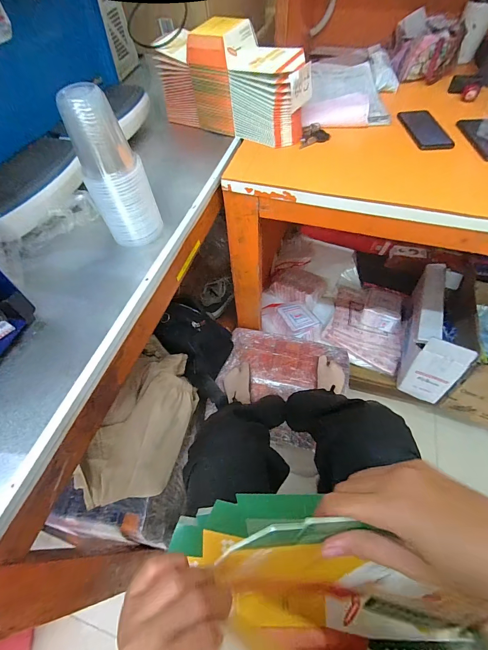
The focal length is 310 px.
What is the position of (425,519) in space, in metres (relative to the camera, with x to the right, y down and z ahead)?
(0.113, 0.122, 0.192)

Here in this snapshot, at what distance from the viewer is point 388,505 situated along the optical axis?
7.82 inches

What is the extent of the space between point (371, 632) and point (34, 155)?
907 mm

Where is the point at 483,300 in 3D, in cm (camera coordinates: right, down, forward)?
(91.5, -9.5, 117.7)

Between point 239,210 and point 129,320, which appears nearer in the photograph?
point 129,320

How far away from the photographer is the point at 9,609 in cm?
34.8

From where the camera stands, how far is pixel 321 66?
0.903 meters

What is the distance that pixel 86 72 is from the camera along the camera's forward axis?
0.672 meters

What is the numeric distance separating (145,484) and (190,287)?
76.9cm

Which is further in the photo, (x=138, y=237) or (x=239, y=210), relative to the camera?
(x=239, y=210)

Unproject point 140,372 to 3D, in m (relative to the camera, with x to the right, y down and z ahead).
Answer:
(-0.251, 0.114, 0.747)

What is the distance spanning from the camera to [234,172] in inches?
25.63

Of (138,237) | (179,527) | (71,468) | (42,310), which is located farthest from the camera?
(138,237)

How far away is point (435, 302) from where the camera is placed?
1.006m

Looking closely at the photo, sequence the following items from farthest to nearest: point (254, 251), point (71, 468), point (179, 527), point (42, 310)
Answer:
point (254, 251)
point (42, 310)
point (71, 468)
point (179, 527)

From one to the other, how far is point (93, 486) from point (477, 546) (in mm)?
625

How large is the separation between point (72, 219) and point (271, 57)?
1.613 feet

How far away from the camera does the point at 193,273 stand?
4.009ft

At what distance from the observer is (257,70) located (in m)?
0.582

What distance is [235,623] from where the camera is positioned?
331 mm

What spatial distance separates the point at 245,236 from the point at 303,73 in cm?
32.5

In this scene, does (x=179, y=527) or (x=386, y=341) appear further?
(x=386, y=341)

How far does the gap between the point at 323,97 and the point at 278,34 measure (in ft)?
0.555
